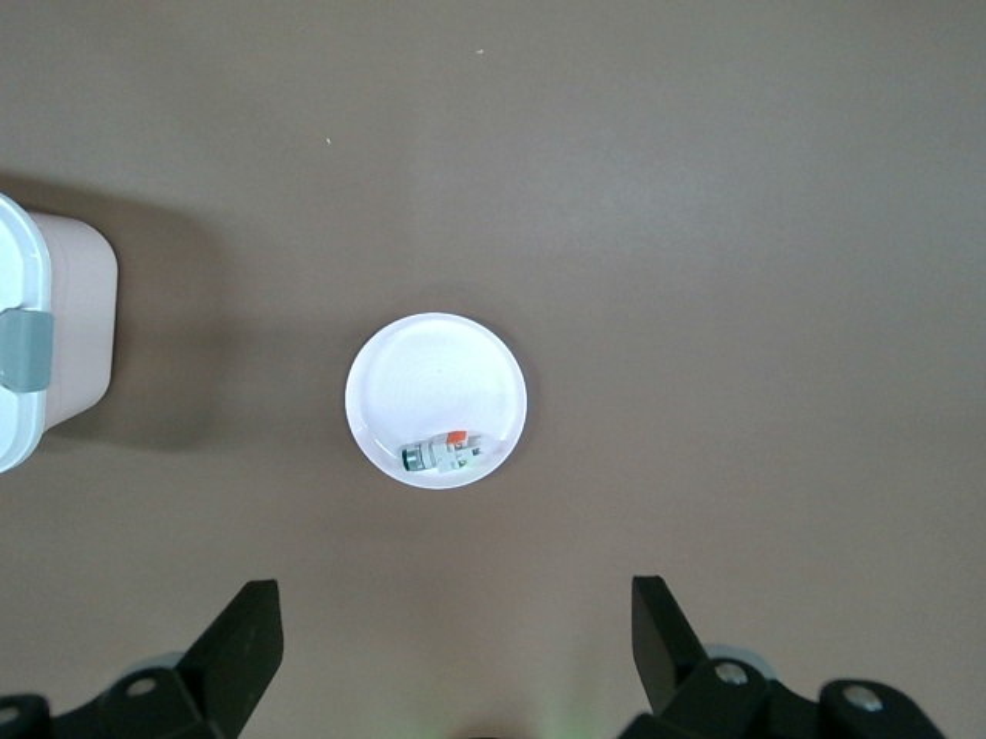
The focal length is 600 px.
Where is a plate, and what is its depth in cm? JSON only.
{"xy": [436, 376], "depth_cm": 61.9}
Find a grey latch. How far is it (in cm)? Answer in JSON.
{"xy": [25, 330], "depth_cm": 45.7}
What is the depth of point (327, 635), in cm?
68.0
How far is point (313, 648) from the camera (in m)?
0.684
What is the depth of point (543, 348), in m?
0.617
